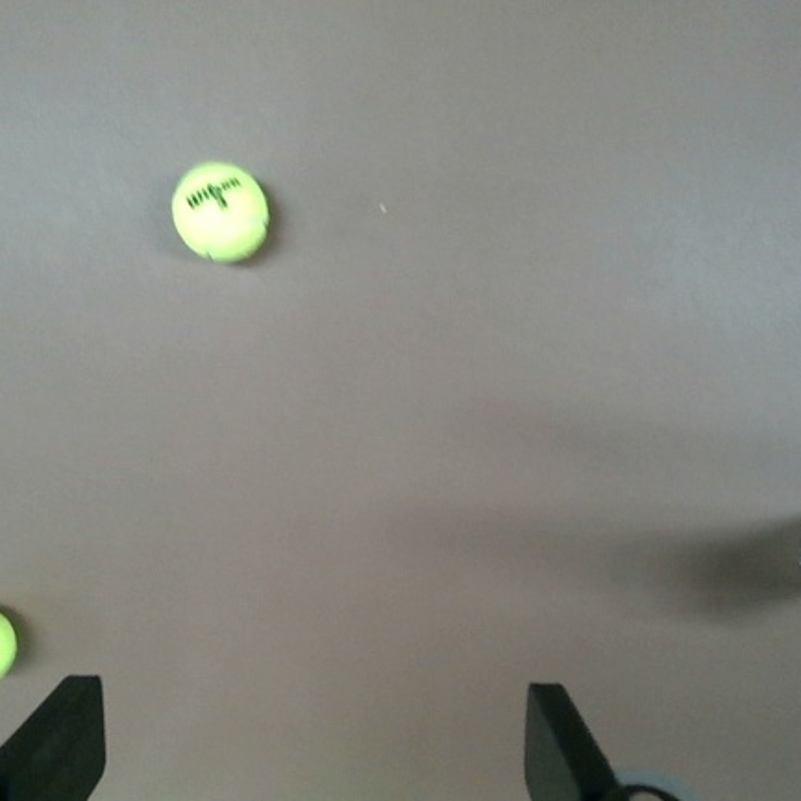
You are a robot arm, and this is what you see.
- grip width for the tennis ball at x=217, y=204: 6.7 centimetres.
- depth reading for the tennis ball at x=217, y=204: 49.9 centimetres.
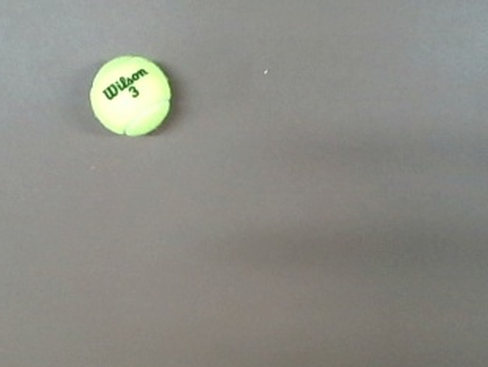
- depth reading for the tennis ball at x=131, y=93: 50.0 centimetres.
